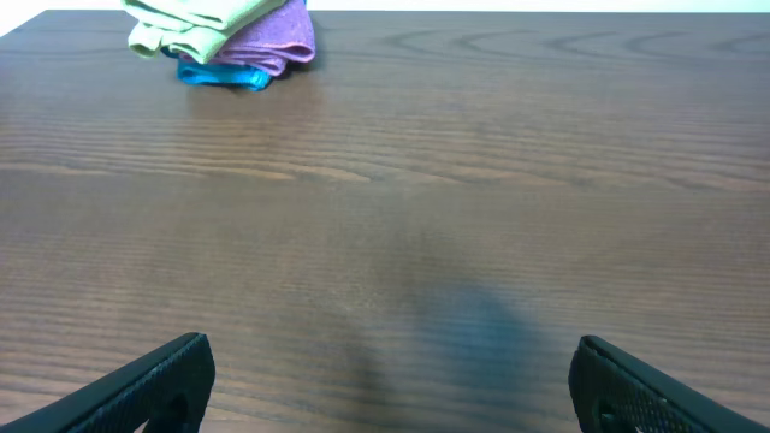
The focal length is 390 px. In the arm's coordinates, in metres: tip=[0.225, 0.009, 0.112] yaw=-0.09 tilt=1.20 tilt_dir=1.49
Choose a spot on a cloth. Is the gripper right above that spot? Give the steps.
Cloth: pixel (273, 42)
Going straight down, the gripper lands: below the picture
Gap right in the picture ~ -0.116 m
Gap up in the picture ~ 0.345 m
Picture right, in the arm's axes = (cos(yaw), sin(yaw)) = (cos(-0.09), sin(-0.09)) = (0.996, -0.090)
Picture up, in the arm's axes = (-sin(yaw), cos(yaw)) = (0.090, 0.996)
Move = gap right * picture right + gap up * picture up = -0.116 * (0.996, -0.090) + 0.345 * (0.090, 0.996) = (-0.084, 0.354) m
Goal = tip + move = (0.225, 0.009) + (-0.084, 0.354) = (0.141, 0.363) m
Length of the move = sqrt((-0.084)**2 + 0.354**2) = 0.364 m
Lined up (within 0.02 m)? 0.364 >= 0.02, so no
